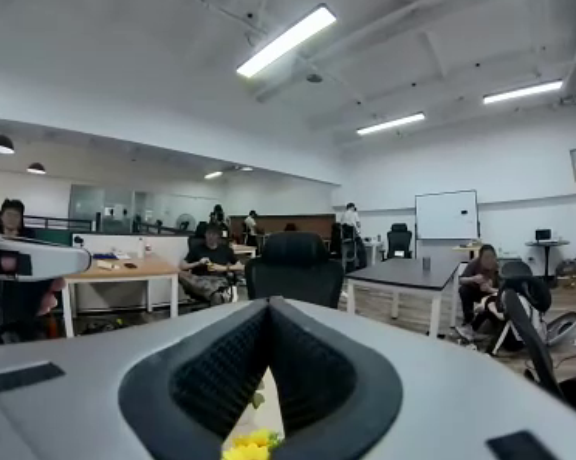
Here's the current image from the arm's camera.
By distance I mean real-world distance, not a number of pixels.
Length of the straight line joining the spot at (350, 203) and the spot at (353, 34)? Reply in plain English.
Looks like 365 cm.
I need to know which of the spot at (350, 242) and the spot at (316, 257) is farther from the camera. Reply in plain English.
the spot at (350, 242)
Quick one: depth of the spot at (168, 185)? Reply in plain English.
It's about 693 cm away.
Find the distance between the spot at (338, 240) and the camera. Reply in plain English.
Maybe 585 cm.
